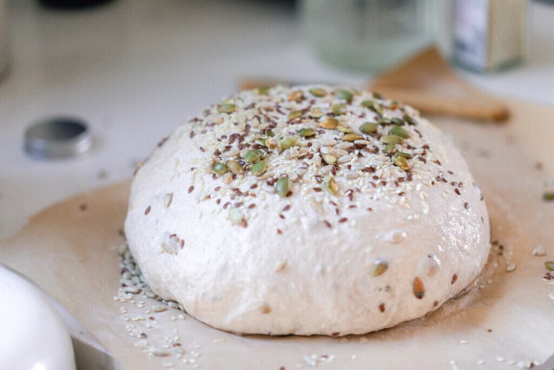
Q1. longest dimension the seeded dough
Give it in mm. Digits only.
A1. 207

Q2. Checking: how far is the metal jar lid from my camera right now, in mm? Digits only.
A2. 843

Q3. how long the metal jar lid in real life
Give it in mm. Digits only.
A3. 49

Q4. Depth of the seeded dough from the viewer, in mm? Digits only.
A4. 628

